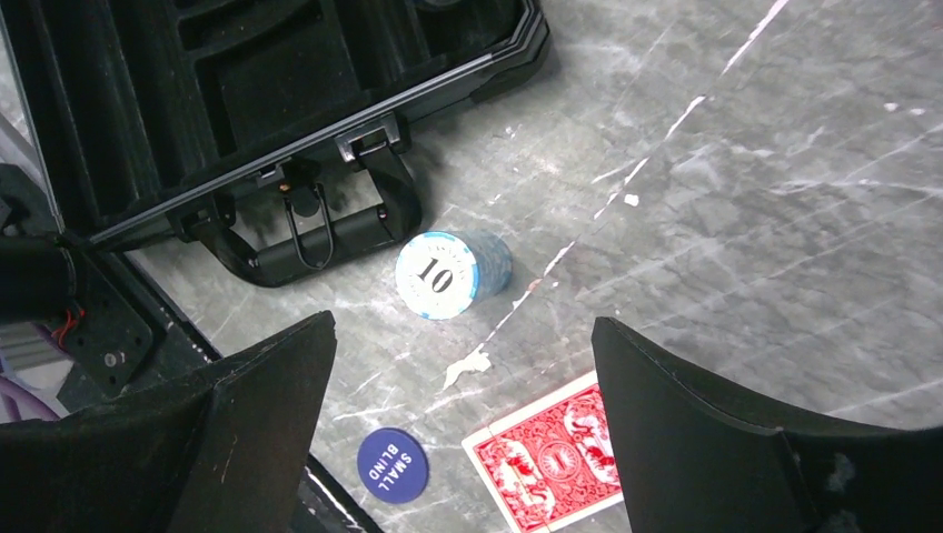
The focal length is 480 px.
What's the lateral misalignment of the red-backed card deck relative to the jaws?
Roughly 3.9 cm right for the red-backed card deck.

